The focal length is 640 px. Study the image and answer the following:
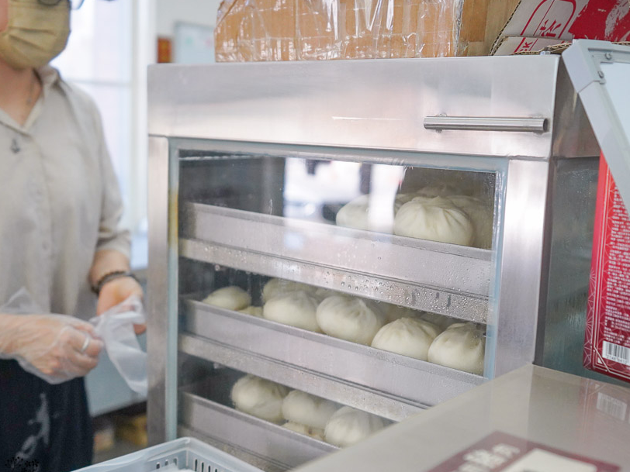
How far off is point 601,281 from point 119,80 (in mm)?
3481

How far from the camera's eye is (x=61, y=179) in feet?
5.61

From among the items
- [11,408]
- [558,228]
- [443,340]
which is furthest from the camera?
[11,408]

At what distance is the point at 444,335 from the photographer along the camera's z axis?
2.88 feet

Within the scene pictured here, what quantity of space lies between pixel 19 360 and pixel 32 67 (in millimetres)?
764

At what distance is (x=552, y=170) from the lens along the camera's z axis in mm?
676

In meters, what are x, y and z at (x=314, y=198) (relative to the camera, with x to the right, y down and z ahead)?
(0.00, -0.06, 0.97)

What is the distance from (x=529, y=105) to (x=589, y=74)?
0.09 meters

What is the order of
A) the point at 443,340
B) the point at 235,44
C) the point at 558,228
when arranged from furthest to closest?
1. the point at 235,44
2. the point at 443,340
3. the point at 558,228

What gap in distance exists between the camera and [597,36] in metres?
0.82

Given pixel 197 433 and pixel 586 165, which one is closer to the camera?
pixel 586 165

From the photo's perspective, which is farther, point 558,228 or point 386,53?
point 386,53

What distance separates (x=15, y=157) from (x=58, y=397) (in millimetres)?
645

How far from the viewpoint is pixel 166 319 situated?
1115mm

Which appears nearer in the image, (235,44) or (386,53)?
(386,53)

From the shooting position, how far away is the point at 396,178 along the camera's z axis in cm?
86

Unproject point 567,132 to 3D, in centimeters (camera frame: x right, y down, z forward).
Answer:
(27, -11, 68)

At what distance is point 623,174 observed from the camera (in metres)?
0.56

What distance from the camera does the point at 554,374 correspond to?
0.68 m

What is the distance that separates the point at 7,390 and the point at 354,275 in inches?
45.6

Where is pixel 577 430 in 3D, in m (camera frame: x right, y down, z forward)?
(0.23, 0.17, 0.56)

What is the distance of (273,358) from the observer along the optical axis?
101cm

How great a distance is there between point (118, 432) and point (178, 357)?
2446 mm
